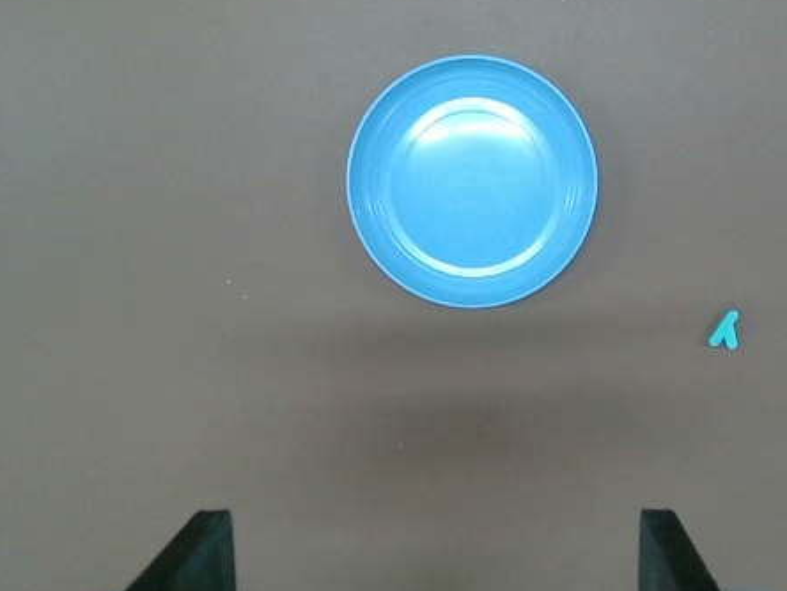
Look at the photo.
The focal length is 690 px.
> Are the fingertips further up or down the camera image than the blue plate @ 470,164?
down
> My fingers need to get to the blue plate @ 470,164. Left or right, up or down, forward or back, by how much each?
0 mm to the right, 109 mm up, 404 mm forward
